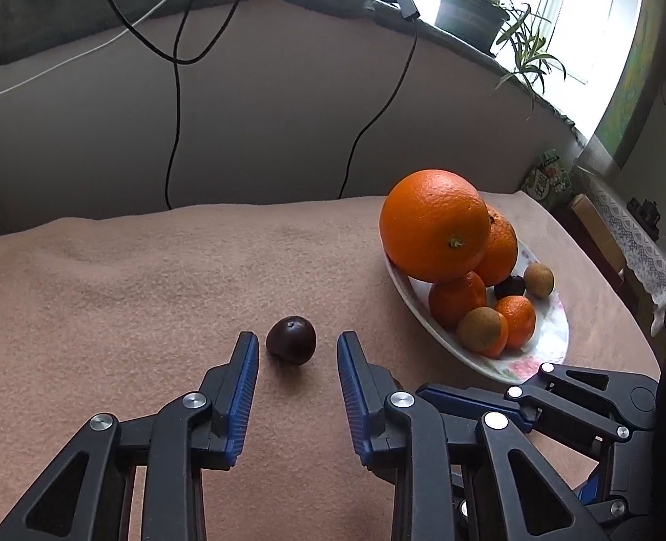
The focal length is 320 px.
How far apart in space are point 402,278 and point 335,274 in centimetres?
4.9

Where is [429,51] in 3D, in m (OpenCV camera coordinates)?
(0.145, -0.301, 0.348)

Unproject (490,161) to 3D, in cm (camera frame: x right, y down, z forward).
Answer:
(36.4, -24.1, 62.5)

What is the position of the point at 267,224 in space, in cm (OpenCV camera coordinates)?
(-4.7, -3.3, 22.1)

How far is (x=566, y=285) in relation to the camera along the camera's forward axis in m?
0.316

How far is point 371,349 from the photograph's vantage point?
176 millimetres

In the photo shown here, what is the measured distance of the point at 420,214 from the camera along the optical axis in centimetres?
14.8

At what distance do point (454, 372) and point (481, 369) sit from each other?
0.036 meters

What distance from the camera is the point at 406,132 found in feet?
1.428

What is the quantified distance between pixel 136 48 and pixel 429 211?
28.5 cm

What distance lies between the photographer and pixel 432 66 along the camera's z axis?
369mm

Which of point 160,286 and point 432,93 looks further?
point 432,93

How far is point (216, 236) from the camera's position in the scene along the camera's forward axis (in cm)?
19.7

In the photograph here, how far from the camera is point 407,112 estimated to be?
409 mm

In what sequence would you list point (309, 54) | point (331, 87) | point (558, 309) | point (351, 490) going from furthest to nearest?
1. point (331, 87)
2. point (309, 54)
3. point (558, 309)
4. point (351, 490)

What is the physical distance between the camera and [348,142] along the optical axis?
15.53 inches

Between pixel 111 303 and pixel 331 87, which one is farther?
pixel 331 87

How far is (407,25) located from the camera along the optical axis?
303mm

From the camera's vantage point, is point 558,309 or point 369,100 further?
point 369,100

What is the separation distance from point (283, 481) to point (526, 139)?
0.850m

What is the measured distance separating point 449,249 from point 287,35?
10.77 inches

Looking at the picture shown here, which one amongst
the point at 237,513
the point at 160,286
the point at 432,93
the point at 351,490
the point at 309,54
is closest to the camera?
the point at 237,513

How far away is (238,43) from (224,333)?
271 mm
